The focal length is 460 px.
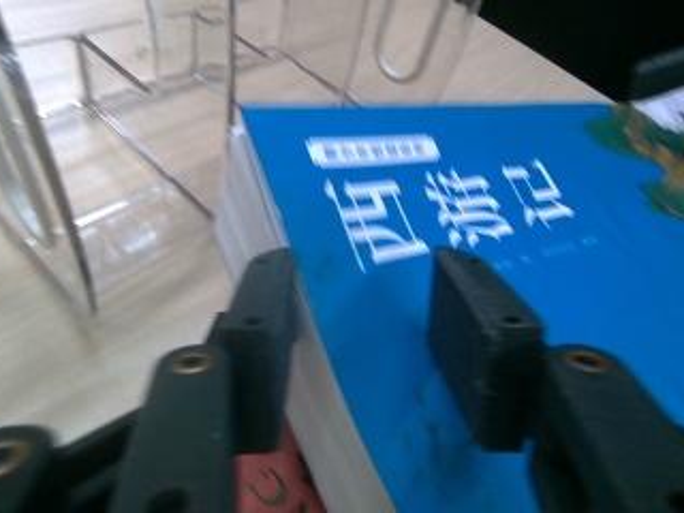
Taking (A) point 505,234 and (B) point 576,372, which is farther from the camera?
(A) point 505,234

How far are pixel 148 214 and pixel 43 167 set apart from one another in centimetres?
11.7

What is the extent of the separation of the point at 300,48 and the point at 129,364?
0.947 feet

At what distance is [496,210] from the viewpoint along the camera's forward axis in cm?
14.4

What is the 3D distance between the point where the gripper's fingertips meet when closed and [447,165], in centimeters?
5.0

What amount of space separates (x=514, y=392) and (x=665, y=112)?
0.215 metres

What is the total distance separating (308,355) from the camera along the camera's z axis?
0.304 feet

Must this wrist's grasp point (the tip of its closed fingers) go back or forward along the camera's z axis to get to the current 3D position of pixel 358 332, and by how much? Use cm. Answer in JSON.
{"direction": "back", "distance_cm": 2.2}

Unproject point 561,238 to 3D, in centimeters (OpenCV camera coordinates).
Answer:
(6.9, -0.6, 15.1)

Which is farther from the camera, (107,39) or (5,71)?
(107,39)

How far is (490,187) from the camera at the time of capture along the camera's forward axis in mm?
149

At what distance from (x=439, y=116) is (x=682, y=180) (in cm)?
11.2

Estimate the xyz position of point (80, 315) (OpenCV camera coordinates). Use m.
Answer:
(-0.111, 0.025, 0.189)

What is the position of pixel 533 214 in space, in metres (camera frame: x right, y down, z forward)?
(0.062, -0.014, 0.153)

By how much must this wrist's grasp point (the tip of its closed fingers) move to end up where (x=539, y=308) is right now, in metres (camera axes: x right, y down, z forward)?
(0.043, 0.006, 0.001)

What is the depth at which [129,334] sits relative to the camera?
0.190m

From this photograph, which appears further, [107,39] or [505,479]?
[107,39]

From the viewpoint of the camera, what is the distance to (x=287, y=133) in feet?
0.362

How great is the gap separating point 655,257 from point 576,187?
0.034 meters

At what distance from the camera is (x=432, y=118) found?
150mm

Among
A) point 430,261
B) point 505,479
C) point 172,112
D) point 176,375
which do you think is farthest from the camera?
point 172,112

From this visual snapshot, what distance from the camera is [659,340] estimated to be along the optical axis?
0.410ft

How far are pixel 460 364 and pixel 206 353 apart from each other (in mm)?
42

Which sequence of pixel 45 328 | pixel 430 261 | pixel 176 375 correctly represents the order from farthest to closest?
1. pixel 45 328
2. pixel 430 261
3. pixel 176 375

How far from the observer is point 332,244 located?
0.324 ft

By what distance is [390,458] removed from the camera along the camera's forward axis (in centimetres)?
7.8

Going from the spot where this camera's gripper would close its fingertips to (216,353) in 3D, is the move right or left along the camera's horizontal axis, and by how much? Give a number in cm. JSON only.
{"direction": "left", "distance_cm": 2.2}
